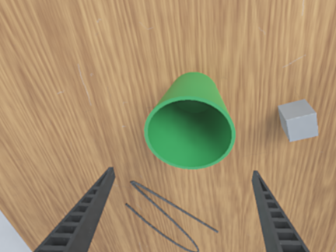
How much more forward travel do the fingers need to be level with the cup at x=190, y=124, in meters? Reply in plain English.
Looks like 0.094 metres.
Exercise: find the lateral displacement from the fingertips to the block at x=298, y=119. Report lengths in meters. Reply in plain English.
0.112 metres right, more or less.
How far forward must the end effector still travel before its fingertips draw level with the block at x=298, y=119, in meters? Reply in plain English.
Close to 0.086 metres.
